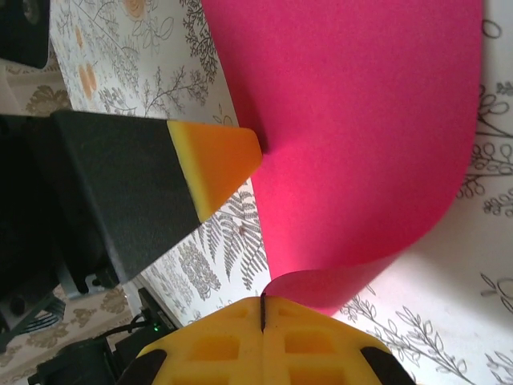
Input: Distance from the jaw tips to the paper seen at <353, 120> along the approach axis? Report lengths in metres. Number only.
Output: 0.024
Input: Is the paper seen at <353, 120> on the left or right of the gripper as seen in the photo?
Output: right
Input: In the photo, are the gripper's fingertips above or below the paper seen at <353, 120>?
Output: below
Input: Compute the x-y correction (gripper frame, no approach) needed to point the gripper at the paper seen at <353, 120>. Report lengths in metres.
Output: right: 0.027, then up: 0.052
